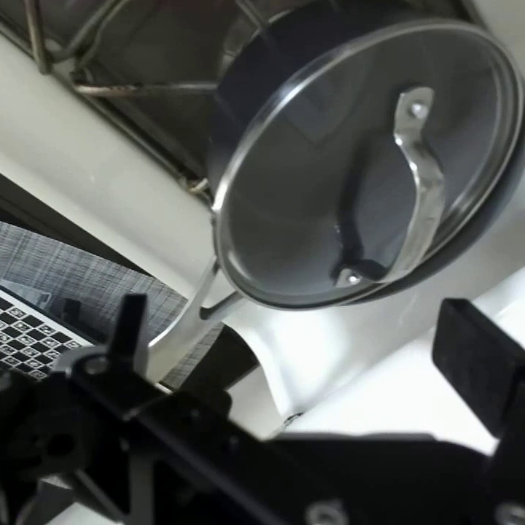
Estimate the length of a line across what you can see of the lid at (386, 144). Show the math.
Actual span ≈ 16.3 cm
Endpoints: (226, 277), (502, 49)
Span in pixels = √((502 − 226)² + (277 − 49)²) = 358 px
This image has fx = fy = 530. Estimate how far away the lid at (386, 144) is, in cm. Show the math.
Depth = focal length × actual span ÷ span in pixels = 530 × 16.3 ÷ 358 = 24.1 cm
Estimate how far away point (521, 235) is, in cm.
40.1
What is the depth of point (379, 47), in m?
0.218
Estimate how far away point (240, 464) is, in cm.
8.1
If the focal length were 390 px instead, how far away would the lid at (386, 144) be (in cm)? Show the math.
Depth = focal length × actual span ÷ span in pixels = 390 × 16.3 ÷ 358 = 17.8 cm
